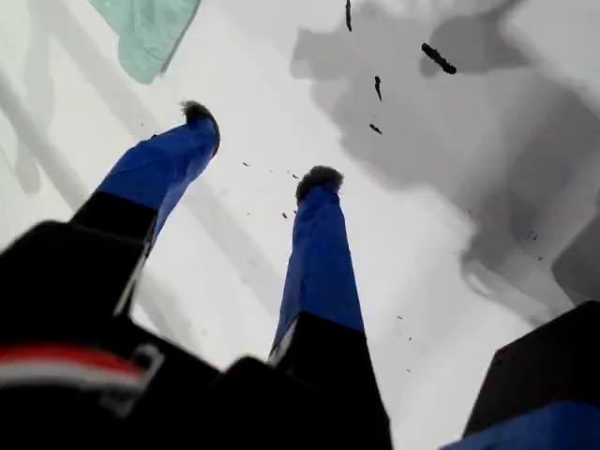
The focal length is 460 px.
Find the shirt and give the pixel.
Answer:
(144, 34)

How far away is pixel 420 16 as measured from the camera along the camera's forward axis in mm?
151
